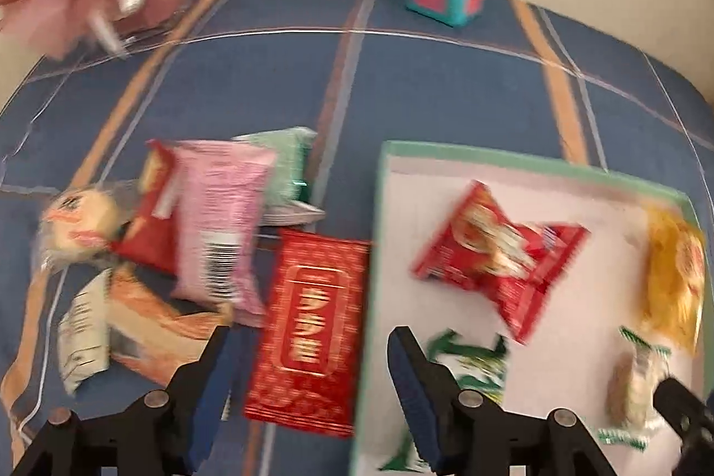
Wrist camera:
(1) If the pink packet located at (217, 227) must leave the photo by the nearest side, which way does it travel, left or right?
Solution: left
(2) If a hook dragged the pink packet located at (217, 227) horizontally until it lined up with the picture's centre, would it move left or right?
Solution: right
